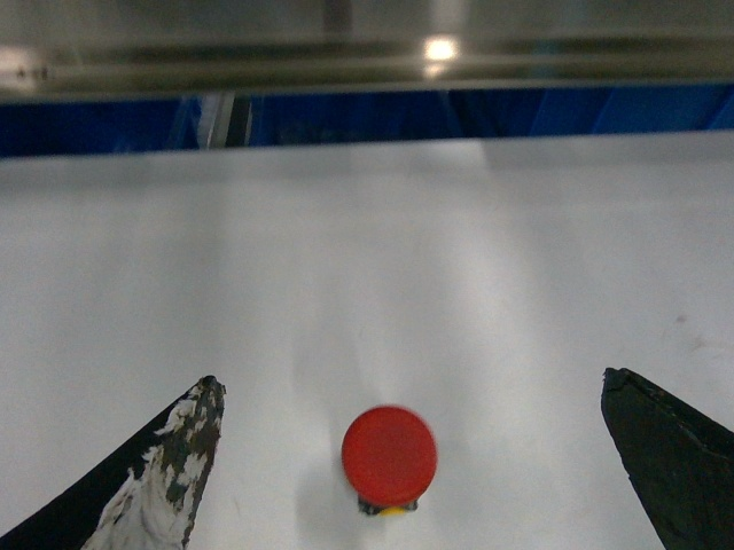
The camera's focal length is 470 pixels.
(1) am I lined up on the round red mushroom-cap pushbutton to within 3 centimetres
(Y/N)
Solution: N
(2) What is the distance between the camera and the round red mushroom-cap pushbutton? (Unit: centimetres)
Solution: 18.0 centimetres
